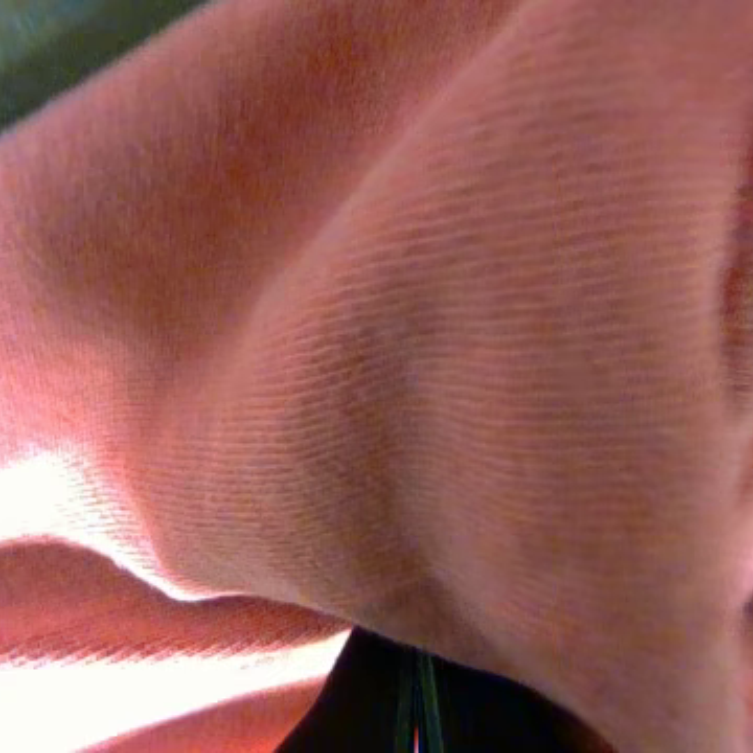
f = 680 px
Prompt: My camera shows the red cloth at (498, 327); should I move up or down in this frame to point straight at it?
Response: up

